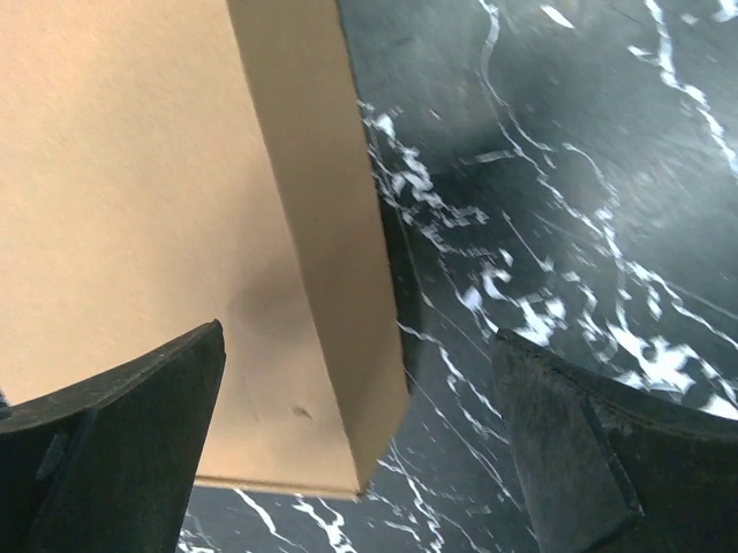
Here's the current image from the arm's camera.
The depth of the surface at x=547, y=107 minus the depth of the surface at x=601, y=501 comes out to 77 millimeters.
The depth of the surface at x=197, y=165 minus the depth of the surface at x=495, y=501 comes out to -108 millimeters.
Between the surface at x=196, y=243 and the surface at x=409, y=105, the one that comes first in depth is the surface at x=196, y=243.
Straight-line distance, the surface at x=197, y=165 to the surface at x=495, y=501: 224 millimeters.
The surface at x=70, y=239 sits 162 millimeters from the camera.
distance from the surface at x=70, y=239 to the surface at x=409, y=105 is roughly 134 millimeters
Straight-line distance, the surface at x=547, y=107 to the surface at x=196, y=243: 128 millimeters.
